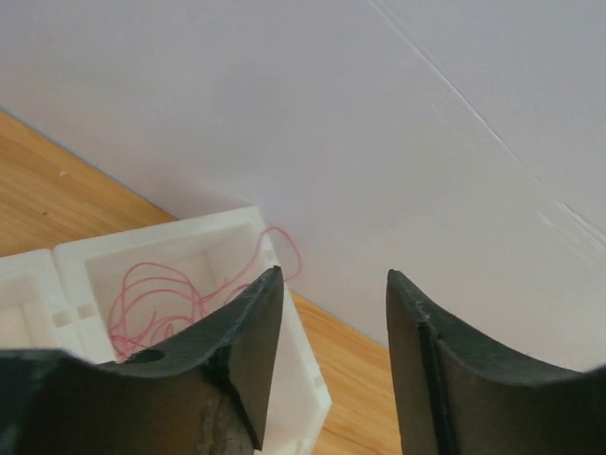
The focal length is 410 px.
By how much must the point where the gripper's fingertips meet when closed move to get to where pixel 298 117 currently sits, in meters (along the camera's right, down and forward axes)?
(-0.013, -0.074, 0.057)

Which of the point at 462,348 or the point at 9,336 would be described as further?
the point at 9,336

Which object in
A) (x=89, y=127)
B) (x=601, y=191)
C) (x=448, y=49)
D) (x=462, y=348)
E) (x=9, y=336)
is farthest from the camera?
(x=89, y=127)

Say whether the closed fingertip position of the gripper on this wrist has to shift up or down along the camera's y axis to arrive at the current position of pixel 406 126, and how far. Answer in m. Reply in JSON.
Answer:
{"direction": "up", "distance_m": 0.066}

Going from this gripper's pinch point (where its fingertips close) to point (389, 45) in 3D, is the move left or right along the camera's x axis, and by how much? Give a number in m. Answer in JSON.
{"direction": "right", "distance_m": 0.023}

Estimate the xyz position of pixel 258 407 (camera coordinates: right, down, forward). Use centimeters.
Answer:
(-1.1, 4.6, 10.6)

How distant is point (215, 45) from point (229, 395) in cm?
16.2

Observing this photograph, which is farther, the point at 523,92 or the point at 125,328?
the point at 125,328

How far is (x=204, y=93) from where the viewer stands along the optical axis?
21.5 centimetres

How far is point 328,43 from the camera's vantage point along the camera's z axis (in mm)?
169

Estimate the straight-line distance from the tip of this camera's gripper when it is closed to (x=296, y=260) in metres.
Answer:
0.174

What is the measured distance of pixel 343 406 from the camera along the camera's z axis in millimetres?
361

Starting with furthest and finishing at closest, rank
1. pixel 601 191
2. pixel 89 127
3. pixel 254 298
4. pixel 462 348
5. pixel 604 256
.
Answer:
pixel 89 127
pixel 604 256
pixel 601 191
pixel 254 298
pixel 462 348

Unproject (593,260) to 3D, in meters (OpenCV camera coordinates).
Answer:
(0.163, 0.018, 0.215)

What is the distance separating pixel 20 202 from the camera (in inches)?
10.92

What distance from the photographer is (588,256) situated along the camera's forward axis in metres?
0.215

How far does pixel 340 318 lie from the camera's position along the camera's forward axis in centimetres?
38.7

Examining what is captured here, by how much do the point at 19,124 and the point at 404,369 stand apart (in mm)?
305

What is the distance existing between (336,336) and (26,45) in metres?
0.307

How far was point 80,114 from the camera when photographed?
0.863 feet

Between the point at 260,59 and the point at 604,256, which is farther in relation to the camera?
the point at 604,256

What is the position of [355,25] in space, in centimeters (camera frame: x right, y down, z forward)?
(2.1, -7.9, 15.9)

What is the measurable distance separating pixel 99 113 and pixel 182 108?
0.063 metres

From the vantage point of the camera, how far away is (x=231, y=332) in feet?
0.294

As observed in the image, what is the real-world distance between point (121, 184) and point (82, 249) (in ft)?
0.371

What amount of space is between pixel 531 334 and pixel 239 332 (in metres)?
0.290

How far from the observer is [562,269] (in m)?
0.230
